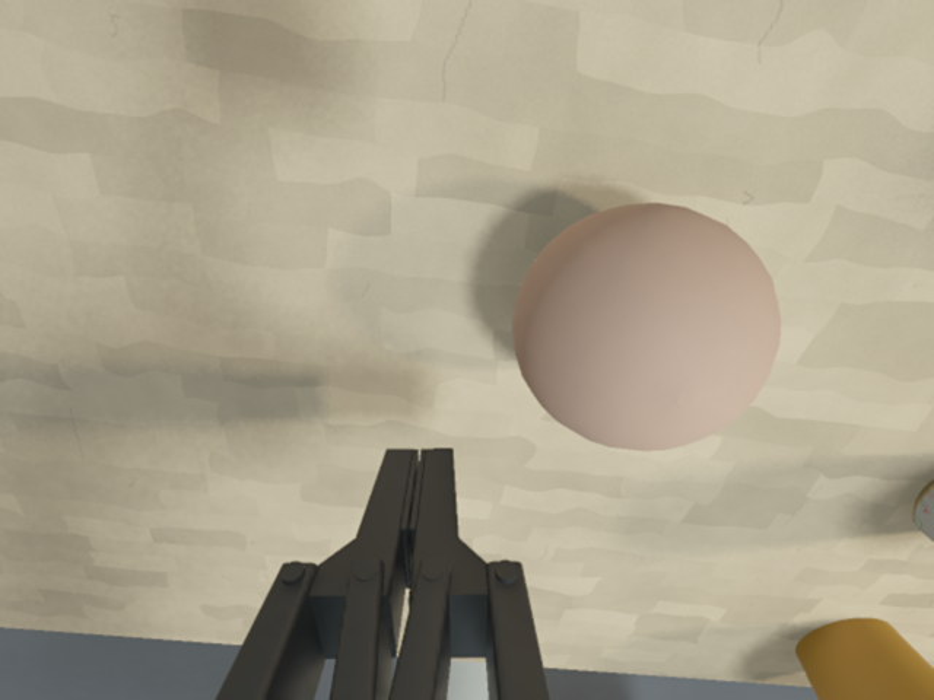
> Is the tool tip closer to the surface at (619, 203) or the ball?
the ball
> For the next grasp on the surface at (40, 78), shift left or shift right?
left
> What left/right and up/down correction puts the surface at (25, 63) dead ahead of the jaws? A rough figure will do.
left 11 centimeters, up 11 centimeters
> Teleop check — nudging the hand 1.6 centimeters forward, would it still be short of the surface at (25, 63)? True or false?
true
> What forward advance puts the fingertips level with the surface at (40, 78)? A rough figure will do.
4 centimeters
